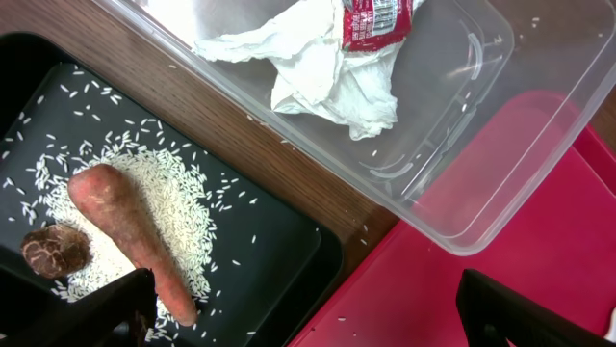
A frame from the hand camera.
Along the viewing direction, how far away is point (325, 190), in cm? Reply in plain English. Point (325, 190) sits 27.3 centimeters from the camera.
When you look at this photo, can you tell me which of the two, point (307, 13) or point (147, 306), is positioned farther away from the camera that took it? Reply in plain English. In this photo, of point (307, 13) and point (147, 306), the more distant one is point (307, 13).
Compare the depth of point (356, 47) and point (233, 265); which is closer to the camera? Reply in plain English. Of the two, point (356, 47) and point (233, 265), the one nearest the camera is point (356, 47).
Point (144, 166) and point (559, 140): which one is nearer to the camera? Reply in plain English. Looking at point (144, 166) and point (559, 140), what sits nearer the lens is point (559, 140).
